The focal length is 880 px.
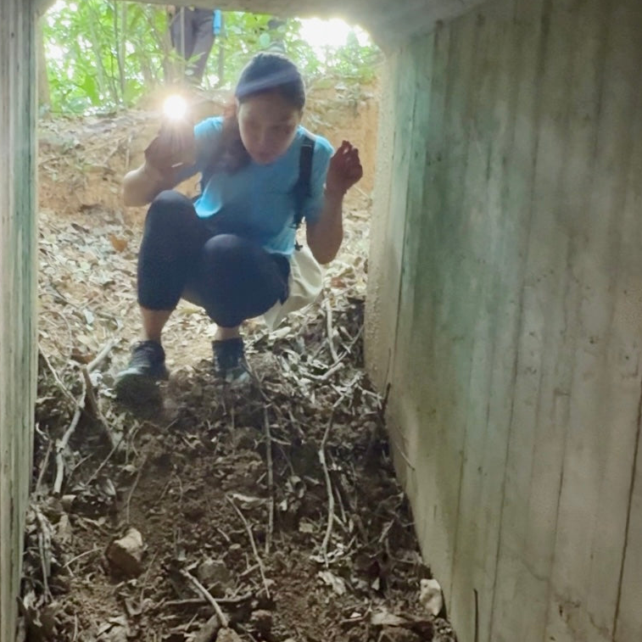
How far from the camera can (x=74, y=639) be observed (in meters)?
2.32

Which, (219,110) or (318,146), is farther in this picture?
(219,110)

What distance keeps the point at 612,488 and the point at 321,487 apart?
149 cm

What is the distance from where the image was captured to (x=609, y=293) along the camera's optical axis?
181 centimetres

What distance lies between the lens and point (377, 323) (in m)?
3.55

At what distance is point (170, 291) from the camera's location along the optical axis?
3.53m

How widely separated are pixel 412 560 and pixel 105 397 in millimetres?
1336

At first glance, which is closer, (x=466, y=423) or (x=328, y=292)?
(x=466, y=423)

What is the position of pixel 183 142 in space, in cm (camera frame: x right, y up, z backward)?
(-53, 68, -339)

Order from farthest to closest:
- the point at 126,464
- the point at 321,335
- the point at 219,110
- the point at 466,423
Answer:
the point at 219,110
the point at 321,335
the point at 126,464
the point at 466,423

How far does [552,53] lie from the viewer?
2129 millimetres

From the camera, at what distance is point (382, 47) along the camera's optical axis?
3.50 metres

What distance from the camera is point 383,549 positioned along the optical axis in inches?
113

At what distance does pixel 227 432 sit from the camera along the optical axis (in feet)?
10.7

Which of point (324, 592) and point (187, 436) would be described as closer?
point (324, 592)

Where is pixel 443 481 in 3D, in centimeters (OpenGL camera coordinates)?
(38, -49, -271)

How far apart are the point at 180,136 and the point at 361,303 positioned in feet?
3.65

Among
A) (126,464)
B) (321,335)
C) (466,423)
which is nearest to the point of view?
(466,423)

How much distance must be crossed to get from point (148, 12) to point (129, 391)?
3.88m

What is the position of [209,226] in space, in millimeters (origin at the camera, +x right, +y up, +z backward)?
(-447, 376, -3536)

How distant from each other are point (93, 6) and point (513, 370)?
515 centimetres

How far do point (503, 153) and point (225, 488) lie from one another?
146cm

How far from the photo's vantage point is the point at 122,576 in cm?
264
